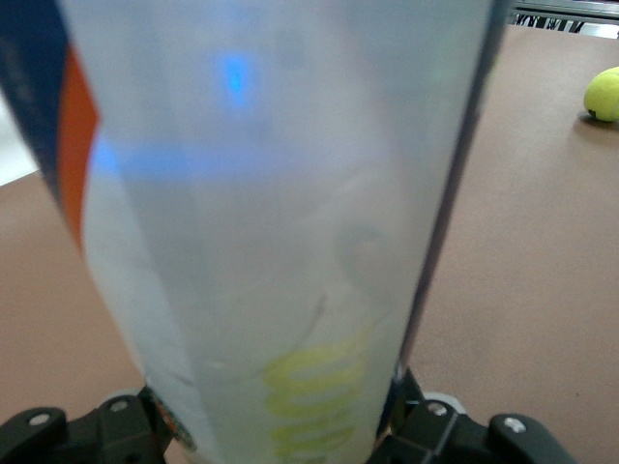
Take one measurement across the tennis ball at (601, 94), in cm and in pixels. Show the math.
Actual span: about 5.9 cm
Edge pixels: (601, 72), (601, 120)
Span in pixels = 120 - 72 = 48 px
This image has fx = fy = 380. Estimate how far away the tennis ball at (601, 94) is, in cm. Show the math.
Distance from the camera = focal length * actual span / span in pixels = 380 * 5.9 / 48 = 46.7 cm
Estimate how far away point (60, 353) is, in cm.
22.5
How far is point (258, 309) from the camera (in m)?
0.070
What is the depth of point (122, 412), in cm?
10.5
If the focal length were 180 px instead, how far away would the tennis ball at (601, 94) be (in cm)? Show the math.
Distance from the camera = focal length * actual span / span in pixels = 180 * 5.9 / 48 = 22.1 cm
